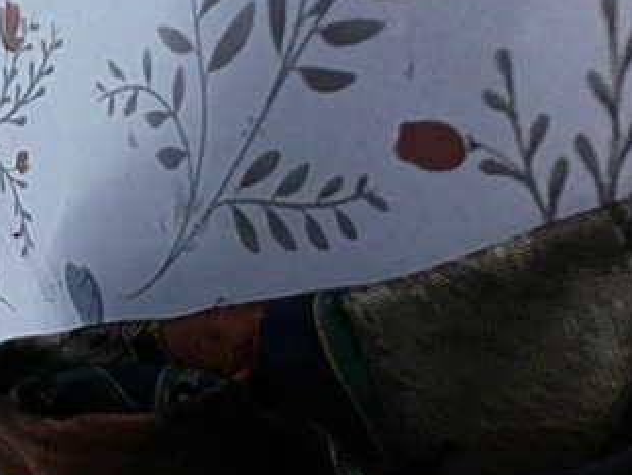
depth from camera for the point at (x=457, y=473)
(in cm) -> Approximately 8.3 cm.
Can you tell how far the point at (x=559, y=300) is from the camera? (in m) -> Approximately 0.073 m.
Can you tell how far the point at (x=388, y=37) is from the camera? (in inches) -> Approximately 3.3 in.
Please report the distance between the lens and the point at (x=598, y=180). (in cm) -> Approximately 7.1 cm.
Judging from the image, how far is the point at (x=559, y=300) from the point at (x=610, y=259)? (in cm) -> Approximately 0.7 cm.
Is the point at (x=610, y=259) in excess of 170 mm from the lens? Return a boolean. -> False
